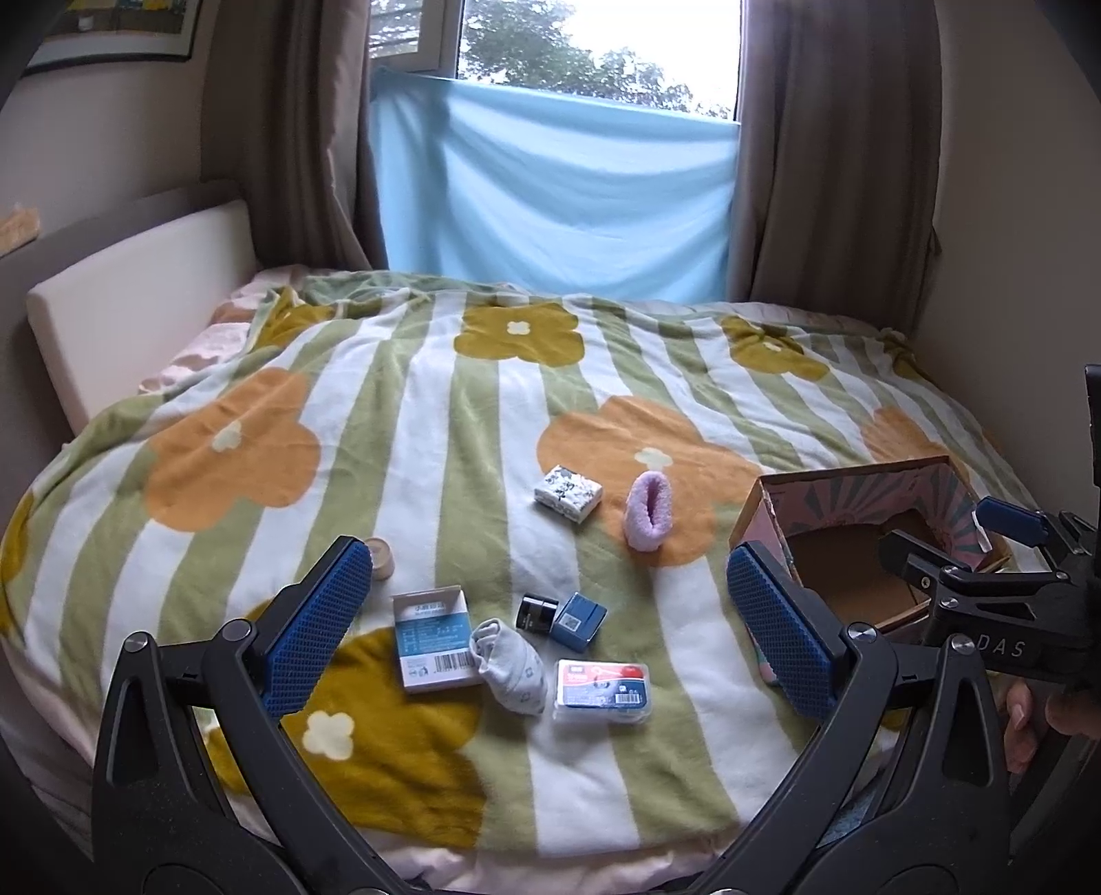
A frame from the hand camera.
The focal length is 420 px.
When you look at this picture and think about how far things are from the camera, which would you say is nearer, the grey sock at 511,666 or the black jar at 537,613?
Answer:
The grey sock sits closer.
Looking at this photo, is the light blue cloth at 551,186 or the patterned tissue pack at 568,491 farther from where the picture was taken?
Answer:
The light blue cloth, it's more distant.
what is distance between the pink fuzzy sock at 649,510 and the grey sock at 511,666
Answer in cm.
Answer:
Looks like 20.9 centimeters.
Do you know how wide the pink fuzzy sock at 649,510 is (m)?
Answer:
I'd say 0.047 meters.
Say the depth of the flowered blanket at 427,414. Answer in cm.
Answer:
Maybe 54.7 centimeters.
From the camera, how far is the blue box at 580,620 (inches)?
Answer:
13.1 inches, roughly.
